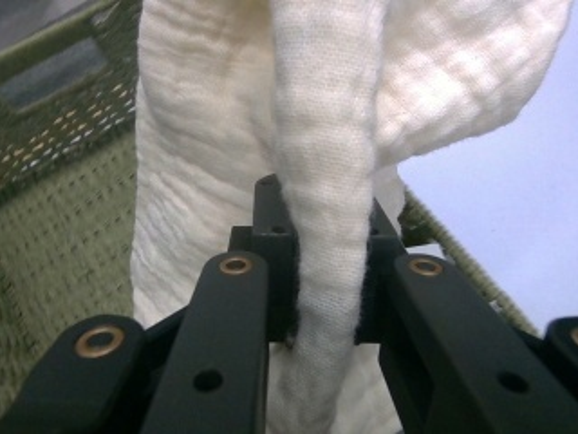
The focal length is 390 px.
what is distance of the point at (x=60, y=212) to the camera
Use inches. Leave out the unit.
13.1
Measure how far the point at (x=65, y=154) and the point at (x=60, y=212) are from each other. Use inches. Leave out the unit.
2.2
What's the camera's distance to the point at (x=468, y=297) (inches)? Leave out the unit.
2.7
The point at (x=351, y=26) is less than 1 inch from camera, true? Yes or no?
No.
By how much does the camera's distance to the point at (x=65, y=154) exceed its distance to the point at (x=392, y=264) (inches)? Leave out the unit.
10.6
